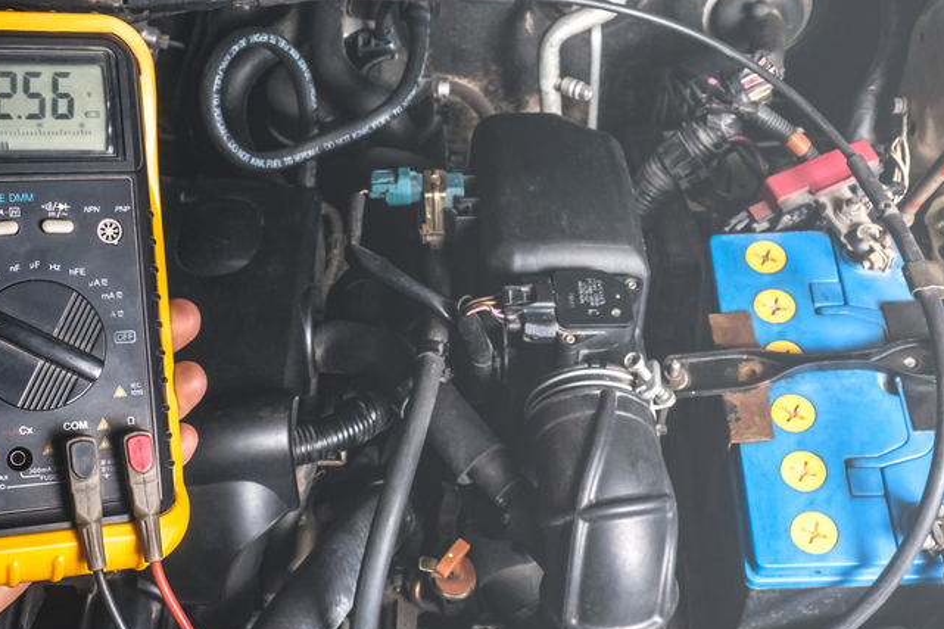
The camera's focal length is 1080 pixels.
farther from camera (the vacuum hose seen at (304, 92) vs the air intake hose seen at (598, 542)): vacuum hose
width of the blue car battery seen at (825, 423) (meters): 0.114
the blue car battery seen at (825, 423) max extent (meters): 0.231
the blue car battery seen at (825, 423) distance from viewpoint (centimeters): 70.6
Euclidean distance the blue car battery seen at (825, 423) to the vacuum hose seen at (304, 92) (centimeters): 41.2
